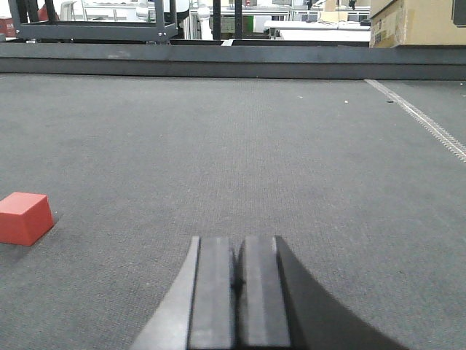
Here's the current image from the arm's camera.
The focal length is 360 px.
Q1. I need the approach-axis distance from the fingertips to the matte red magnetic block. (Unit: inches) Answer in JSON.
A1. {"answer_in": 7.4}

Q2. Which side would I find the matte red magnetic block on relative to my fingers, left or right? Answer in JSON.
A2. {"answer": "left"}

